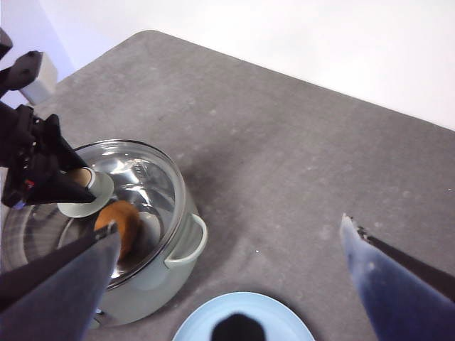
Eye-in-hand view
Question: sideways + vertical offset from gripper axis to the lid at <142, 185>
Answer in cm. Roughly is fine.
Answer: left 15, then down 14

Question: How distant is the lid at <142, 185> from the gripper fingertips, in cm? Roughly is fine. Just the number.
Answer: 42

